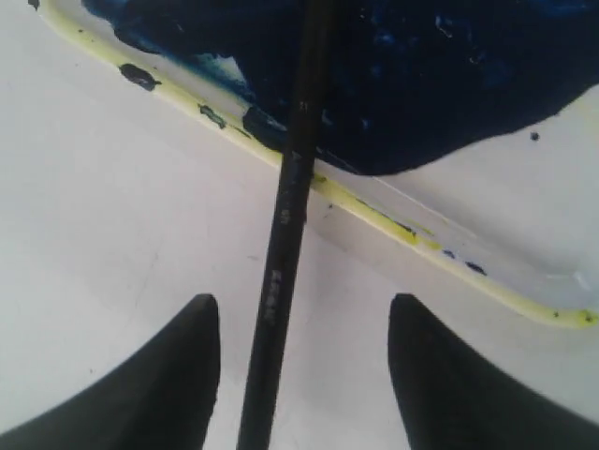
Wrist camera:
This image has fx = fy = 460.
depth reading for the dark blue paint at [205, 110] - 175 millimetres
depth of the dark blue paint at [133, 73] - 178 millimetres
